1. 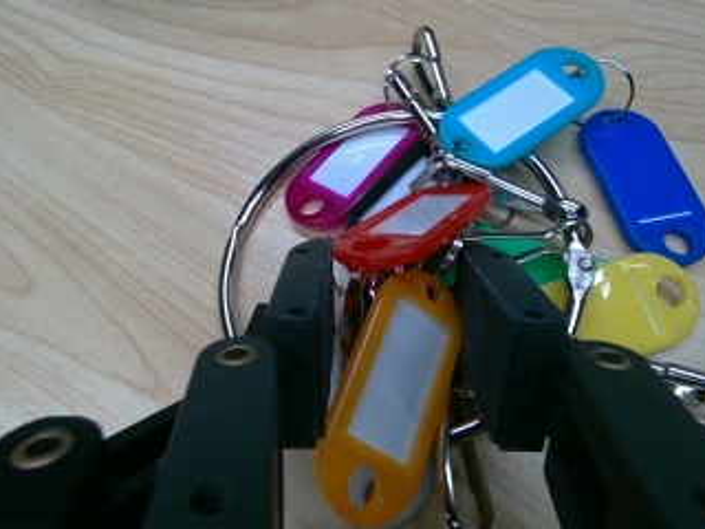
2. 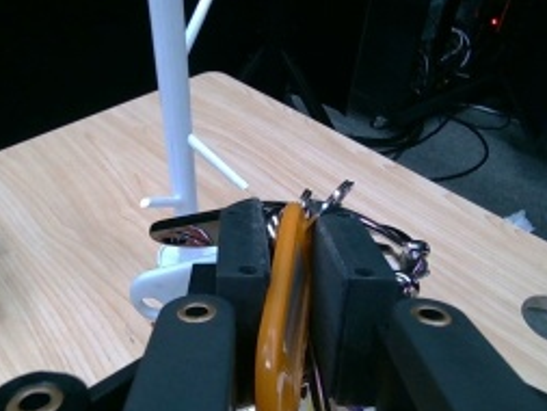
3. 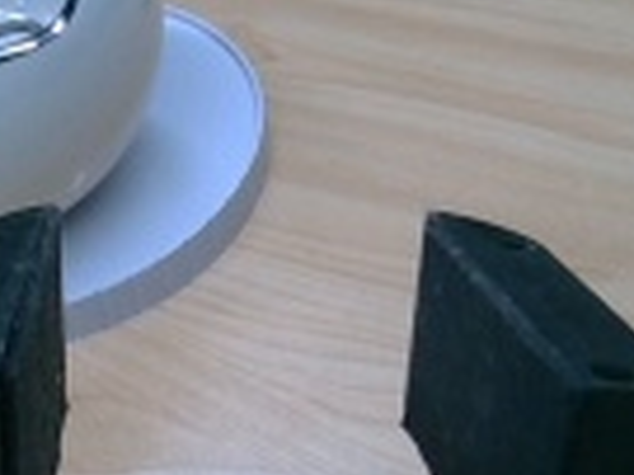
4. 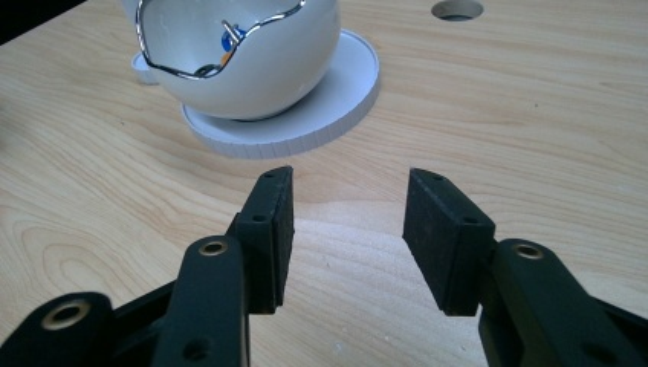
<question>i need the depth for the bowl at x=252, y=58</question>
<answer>about 0.180 meters</answer>
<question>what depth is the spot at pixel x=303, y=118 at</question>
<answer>about 0.239 meters</answer>
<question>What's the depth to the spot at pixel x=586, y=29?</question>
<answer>about 0.280 meters</answer>
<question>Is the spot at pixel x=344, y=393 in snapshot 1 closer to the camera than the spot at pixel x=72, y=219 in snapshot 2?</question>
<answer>yes</answer>
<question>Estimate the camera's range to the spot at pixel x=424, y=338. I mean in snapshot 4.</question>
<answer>about 0.152 meters</answer>
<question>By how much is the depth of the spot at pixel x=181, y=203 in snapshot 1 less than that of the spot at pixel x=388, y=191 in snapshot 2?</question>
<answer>0.373 meters</answer>
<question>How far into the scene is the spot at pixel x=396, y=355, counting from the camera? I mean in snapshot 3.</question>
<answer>about 0.280 meters</answer>
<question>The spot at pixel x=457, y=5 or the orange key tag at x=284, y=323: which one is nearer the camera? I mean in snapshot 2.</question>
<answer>the orange key tag at x=284, y=323</answer>
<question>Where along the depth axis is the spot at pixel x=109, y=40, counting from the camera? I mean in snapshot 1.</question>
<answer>about 0.168 meters</answer>
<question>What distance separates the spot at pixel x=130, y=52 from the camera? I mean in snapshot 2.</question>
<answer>about 1.115 meters</answer>
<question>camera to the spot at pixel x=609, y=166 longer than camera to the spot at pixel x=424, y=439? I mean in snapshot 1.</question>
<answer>yes</answer>
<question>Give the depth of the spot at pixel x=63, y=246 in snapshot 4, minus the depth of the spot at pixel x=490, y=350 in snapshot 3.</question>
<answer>0.125 meters</answer>
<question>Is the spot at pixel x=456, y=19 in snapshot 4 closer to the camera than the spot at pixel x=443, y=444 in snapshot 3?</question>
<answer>no</answer>
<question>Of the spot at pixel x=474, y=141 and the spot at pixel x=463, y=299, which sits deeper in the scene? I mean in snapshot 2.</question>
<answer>the spot at pixel x=474, y=141</answer>
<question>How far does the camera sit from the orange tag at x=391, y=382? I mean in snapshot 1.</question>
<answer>about 0.082 meters</answer>
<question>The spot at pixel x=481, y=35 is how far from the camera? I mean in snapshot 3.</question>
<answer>about 0.383 meters</answer>
